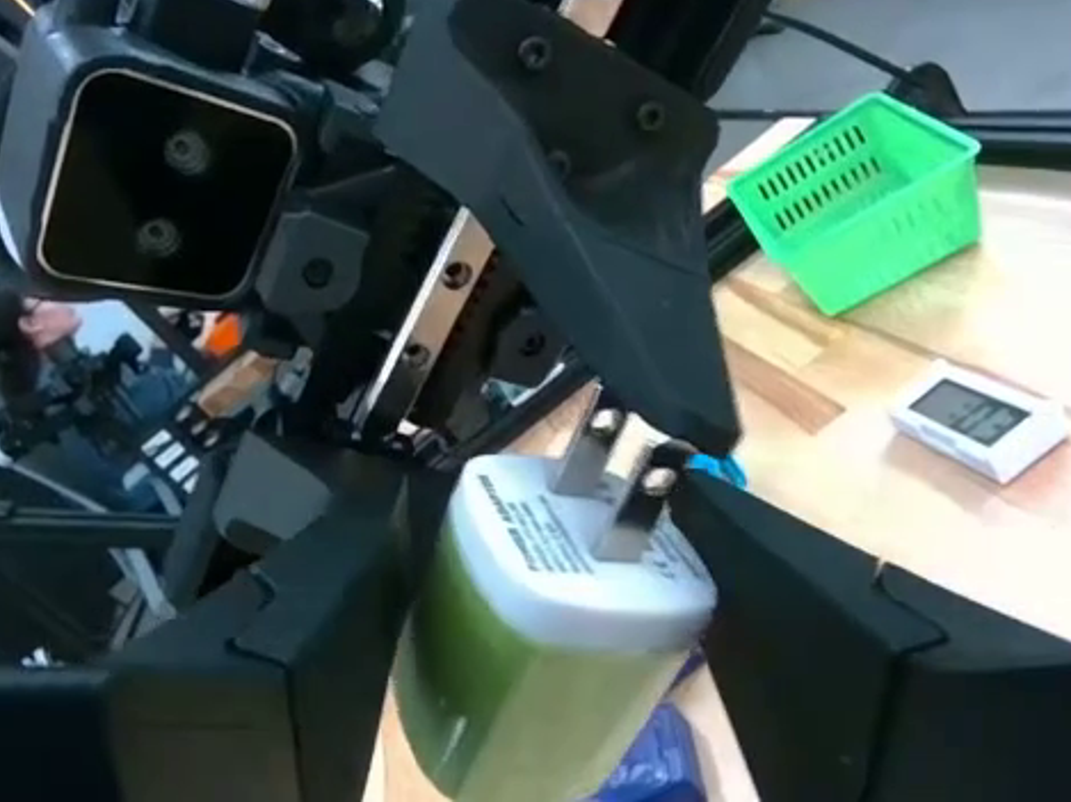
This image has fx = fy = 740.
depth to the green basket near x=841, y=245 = 41.2 cm
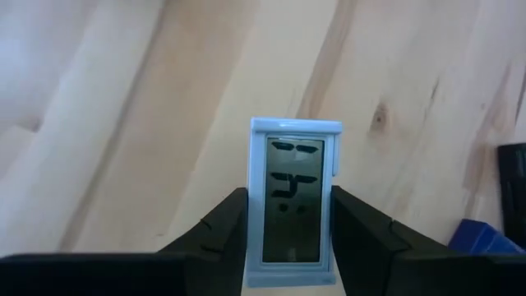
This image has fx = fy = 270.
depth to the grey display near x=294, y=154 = 9.4 cm
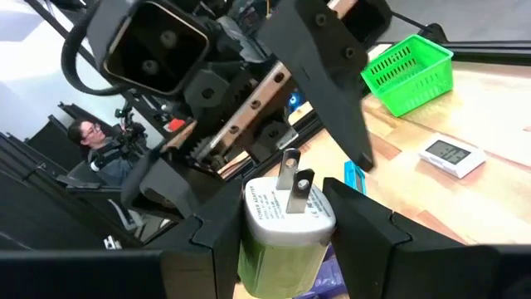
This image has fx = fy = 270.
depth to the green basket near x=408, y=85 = 39.8 cm
